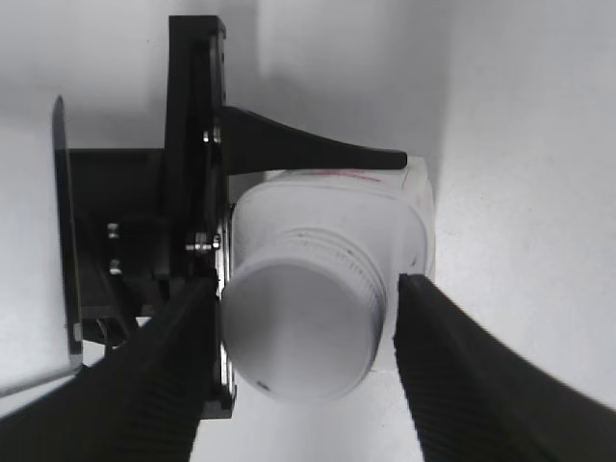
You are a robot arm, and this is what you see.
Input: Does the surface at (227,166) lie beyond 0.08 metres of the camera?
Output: Yes.
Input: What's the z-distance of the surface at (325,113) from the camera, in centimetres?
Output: 22.2 centimetres.
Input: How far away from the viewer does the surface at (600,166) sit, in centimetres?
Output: 19.9 centimetres.
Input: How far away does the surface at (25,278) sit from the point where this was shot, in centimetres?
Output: 10.5 centimetres.
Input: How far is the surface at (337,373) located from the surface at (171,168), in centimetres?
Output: 9.4 centimetres.
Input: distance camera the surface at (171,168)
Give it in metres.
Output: 0.166 metres.
